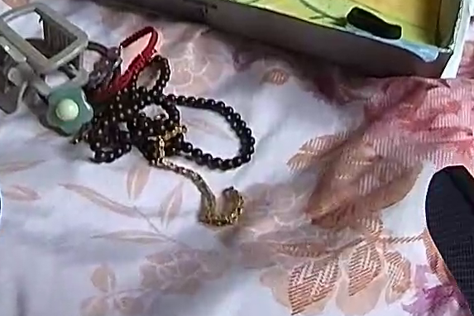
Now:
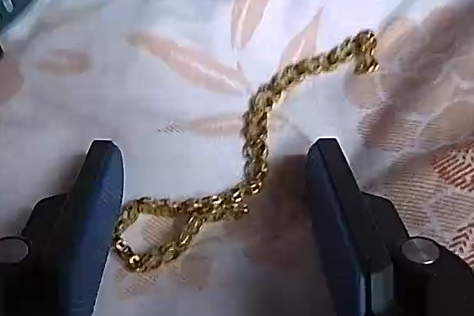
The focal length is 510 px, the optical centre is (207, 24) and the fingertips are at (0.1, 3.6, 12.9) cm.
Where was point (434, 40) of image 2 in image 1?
[258, 199]
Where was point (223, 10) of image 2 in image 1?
[121, 176]
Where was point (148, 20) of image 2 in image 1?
[74, 176]
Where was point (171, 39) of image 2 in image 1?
[91, 188]
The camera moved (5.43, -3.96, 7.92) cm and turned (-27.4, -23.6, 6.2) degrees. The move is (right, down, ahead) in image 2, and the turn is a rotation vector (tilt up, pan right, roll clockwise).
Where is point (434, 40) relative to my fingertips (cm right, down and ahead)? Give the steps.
In image 1: (258, 199)
Lens distortion: too large to triangulate
Depth by eye ≈ 13.5 cm
Right of the camera ≈ 6.5 cm
Down from the camera ≈ 0.4 cm
Offset = (right, down, depth) - fingertips = (6.5, 0.4, 13.5) - (0.1, 3.6, 12.9) = (6.4, -3.2, 0.6) cm
Between the fingers? no
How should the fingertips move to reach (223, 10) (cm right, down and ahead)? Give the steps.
In image 1: (121, 176)
Lens distortion: small
Corrected for the turn = (121, 176) rotated by (27.4, 23.6, -6.2) degrees = (341, -79)
Shift in x = 341 - 223 = 118 px
Pixels from centre = 341 - 207 = 134 px
Depth = (focal length × move right - pixels from centre × move ahead) / shift = (510 × 5.43 - 134 × 7.92) / 118 = (2769.3 - 1061.28) / 118 = 1708.02 / 118 = 14.5 cm
Right of the camera = (x - centre x) × depth / focal length = (223 - 207) × 14.5 / 510 = 0.5 cm
Down from the camera = (y - centre y) × depth / focal length = (10 - 24) × 14.5 / 510 = -0.4 cm
Offset = (right, down, depth) - fingertips = (0.5, -0.4, 14.5) - (0.1, 3.6, 12.9) = (0.4, -4.0, 1.6) cm
Between the fingers? no
